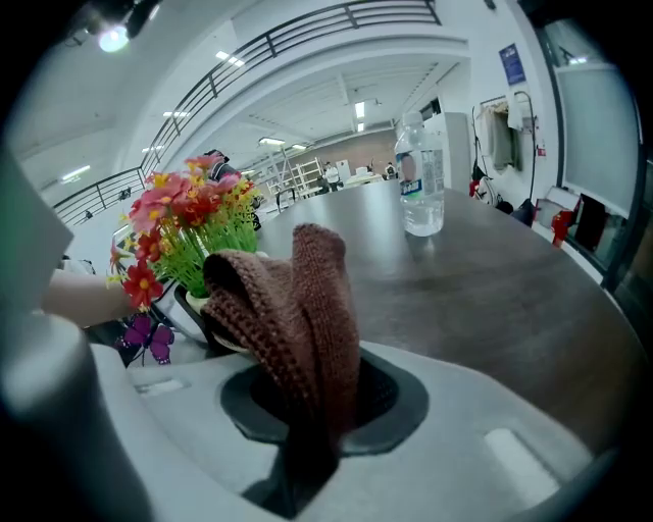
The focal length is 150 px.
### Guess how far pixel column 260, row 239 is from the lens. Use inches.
Its depth is about 21.3 in.

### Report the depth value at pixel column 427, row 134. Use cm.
16.8 cm from the camera.

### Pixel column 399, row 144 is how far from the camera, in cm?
It's roughly 19.5 cm from the lens.

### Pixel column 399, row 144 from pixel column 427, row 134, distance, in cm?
~4.6 cm

